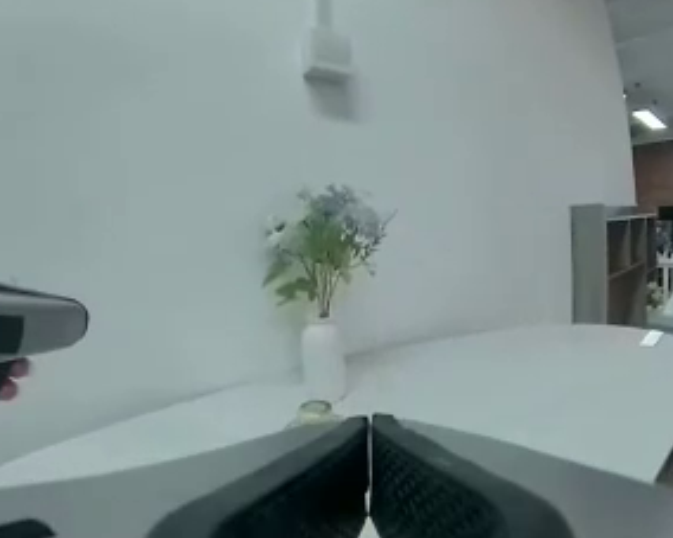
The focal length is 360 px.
Let me know the depth of the container @ (311, 408). No need to be exact.
Answer:
303 mm
Quick one: depth of the point at (309, 209)? No need to be exact.
Answer:
480 mm
Which is closest to the camera between the point at (377, 119) and the point at (629, 159)?
Answer:
The point at (377, 119)
Depth-wise, how much farther is the point at (385, 155) than the point at (316, 328)? No need to be exact.
Answer:
203 mm
Has the point at (643, 31) got more than 1000 mm of space between it and the camera?
Answer:
Yes
Would you say the point at (513, 354) lies more than 300 mm from where the camera is?
Answer:
Yes
How distant is the container @ (311, 408) from the point at (309, 209)? No need to be exact.
Answer:
268 mm
